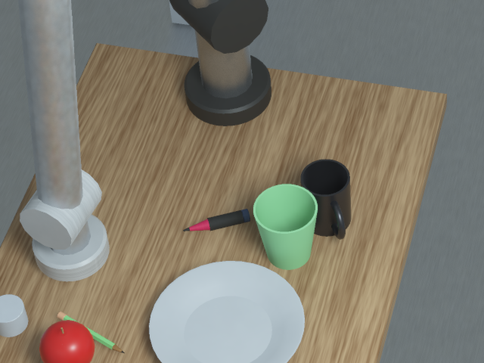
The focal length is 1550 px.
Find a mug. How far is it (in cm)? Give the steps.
Position in the image: (329, 196)
Edge pixels: (324, 159), (327, 236)
Size in pixels = √((327 − 324)² + (236 − 159)²) = 77 px
Physical size ≈ 10.7 cm
Depth = focal length × physical size ÷ size in pixels = 1550 × 10.7 ÷ 77 = 215.4 cm
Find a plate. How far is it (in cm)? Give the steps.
Position in the image: (227, 316)
Edge pixels: (152, 311), (303, 311)
Size in pixels = 303 − 152 = 151 px
Physical size ≈ 20.0 cm
Depth = focal length × physical size ÷ size in pixels = 1550 × 20.0 ÷ 151 = 205.3 cm
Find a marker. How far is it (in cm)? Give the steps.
Position in the image: (221, 221)
Edge pixels: (183, 230), (249, 214)
Size in pixels = √((249 − 183)² + (230 − 214)²) = 68 px
Physical size ≈ 9.4 cm
Depth = focal length × physical size ÷ size in pixels = 1550 × 9.4 ÷ 68 = 214.3 cm
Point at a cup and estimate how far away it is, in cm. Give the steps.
Position in the image: (287, 217)
Edge pixels: (277, 185), (303, 264)
Size in pixels = √((303 − 277)² + (264 − 185)²) = 83 px
Physical size ≈ 11.3 cm
Depth = focal length × physical size ÷ size in pixels = 1550 × 11.3 ÷ 83 = 211.0 cm
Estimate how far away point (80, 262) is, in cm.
210.2
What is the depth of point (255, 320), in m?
2.056
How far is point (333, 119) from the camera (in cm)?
228.6
